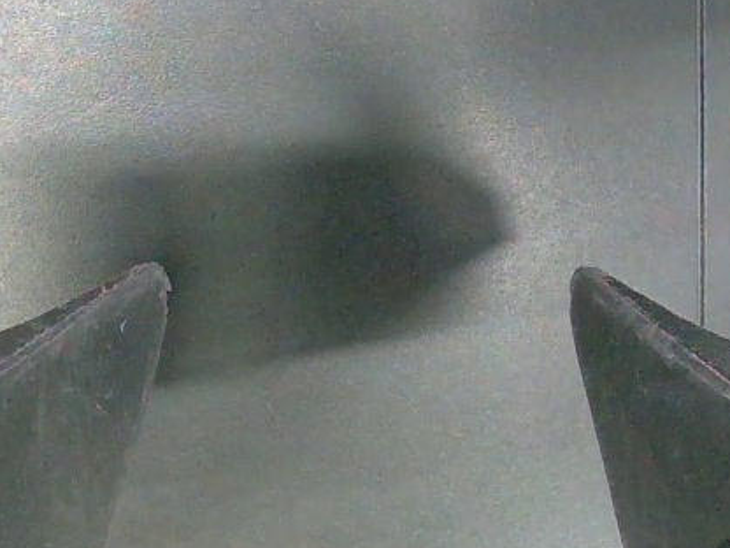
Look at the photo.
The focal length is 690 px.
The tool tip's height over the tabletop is 1.6 centimetres.
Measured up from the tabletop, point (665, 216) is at 0.0 centimetres.
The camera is 15.1 centimetres above the tabletop.
